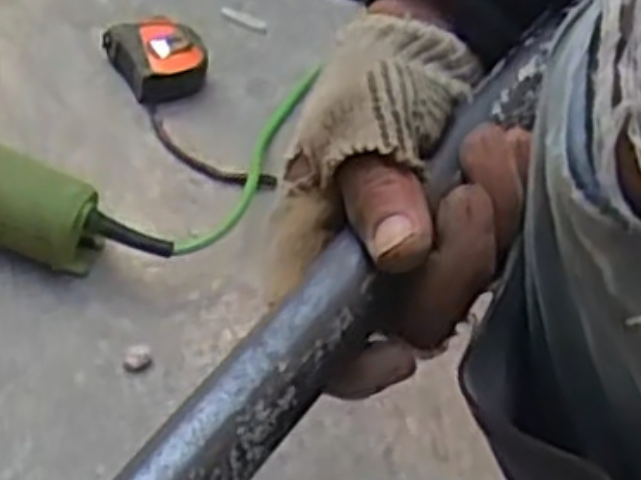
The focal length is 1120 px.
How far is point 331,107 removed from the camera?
38.5 centimetres

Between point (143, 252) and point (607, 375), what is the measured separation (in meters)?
0.418

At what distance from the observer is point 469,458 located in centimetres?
70.1

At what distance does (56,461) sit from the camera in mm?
622

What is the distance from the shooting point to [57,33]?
86.3cm

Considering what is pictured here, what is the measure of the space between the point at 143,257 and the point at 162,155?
104 millimetres

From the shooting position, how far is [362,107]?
14.89 inches

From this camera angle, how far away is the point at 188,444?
12.71 inches

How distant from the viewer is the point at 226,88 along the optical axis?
0.870m

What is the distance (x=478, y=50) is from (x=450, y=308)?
0.367 feet

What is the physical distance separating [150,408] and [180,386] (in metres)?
0.025

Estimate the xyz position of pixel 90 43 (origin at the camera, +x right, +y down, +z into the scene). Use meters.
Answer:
(-0.181, -0.155, 0.863)

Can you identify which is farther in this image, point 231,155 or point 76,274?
point 231,155

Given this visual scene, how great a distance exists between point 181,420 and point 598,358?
0.405 feet

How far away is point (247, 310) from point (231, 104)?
196mm

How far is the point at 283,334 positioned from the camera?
350 mm

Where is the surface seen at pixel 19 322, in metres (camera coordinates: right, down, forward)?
(-0.189, 0.053, 0.689)

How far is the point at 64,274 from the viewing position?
0.713 m

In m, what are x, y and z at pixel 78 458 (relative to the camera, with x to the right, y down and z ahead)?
(-0.137, 0.124, 0.624)
